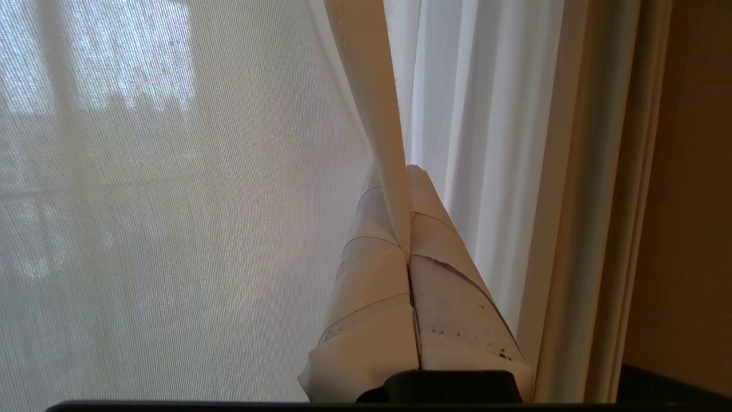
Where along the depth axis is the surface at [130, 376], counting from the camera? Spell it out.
Fifty centimetres.
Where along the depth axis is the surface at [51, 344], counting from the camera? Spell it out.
Forty-five centimetres.
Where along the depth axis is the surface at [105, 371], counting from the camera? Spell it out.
Forty-eight centimetres.
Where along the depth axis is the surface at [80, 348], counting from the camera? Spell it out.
Forty-seven centimetres.
